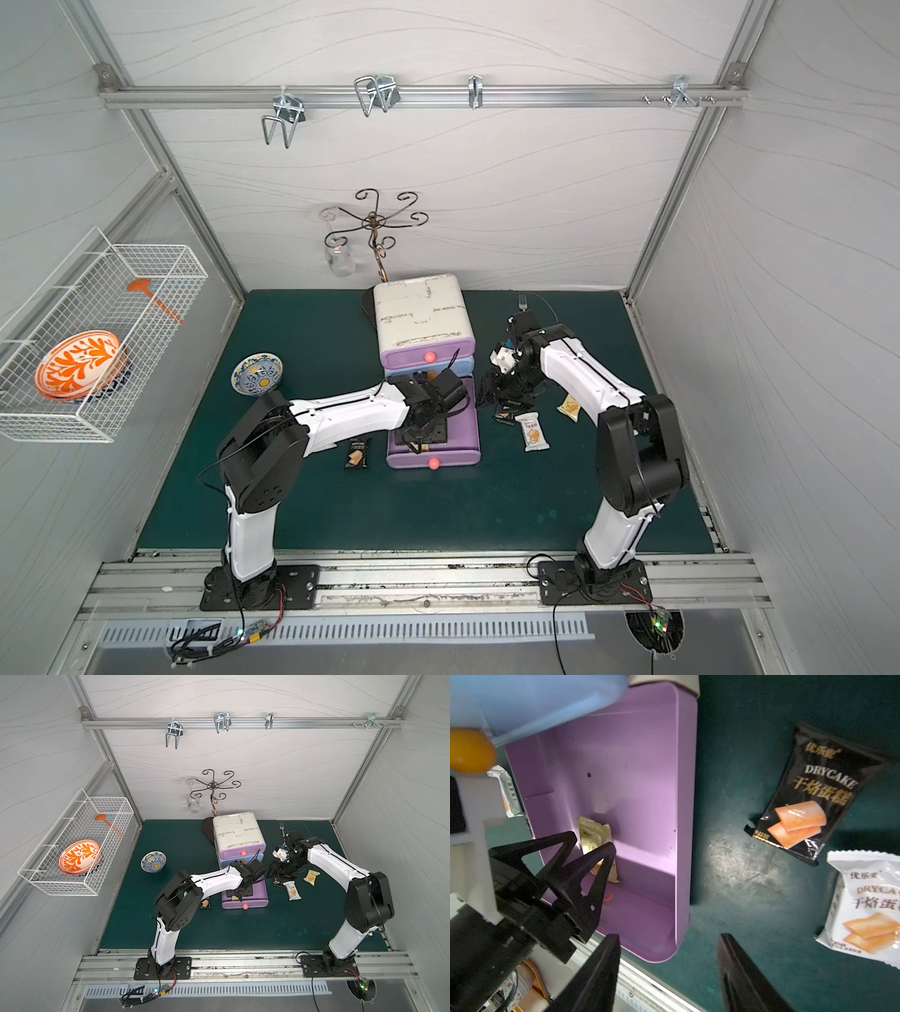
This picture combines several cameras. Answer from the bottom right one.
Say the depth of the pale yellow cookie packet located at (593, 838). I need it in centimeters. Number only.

22.0

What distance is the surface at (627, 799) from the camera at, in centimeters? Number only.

20.4

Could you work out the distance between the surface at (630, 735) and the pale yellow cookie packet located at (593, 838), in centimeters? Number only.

11.5

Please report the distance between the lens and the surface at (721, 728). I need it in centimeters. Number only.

14.6

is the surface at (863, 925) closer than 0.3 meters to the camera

Yes.

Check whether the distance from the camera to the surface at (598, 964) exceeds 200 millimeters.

No.

